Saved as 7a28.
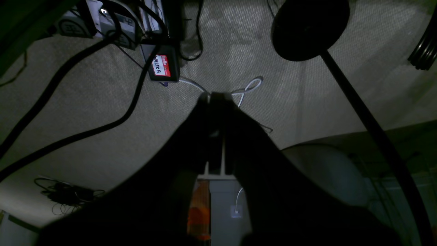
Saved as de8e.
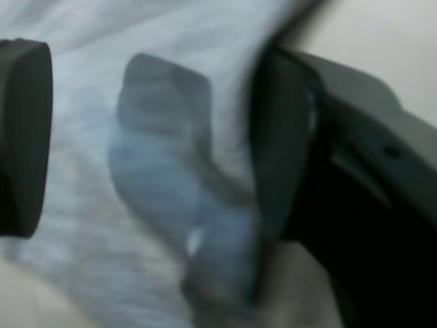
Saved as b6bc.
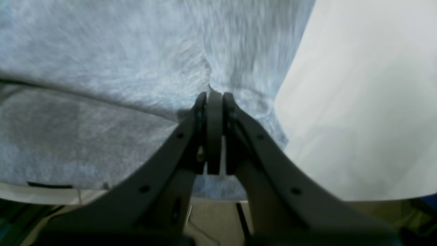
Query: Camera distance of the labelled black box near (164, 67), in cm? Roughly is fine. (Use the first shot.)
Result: About 58 cm
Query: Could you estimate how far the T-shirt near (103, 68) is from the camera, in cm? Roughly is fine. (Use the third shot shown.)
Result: About 14 cm
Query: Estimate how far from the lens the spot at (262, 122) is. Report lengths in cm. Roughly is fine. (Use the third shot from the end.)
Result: About 95 cm
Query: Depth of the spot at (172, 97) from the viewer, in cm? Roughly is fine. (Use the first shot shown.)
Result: About 81 cm
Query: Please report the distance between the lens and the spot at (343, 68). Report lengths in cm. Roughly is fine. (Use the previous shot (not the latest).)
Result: About 11 cm
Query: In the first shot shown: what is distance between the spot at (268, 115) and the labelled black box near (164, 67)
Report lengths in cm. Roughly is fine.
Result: About 55 cm
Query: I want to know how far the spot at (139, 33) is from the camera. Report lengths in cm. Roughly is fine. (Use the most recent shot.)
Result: About 14 cm
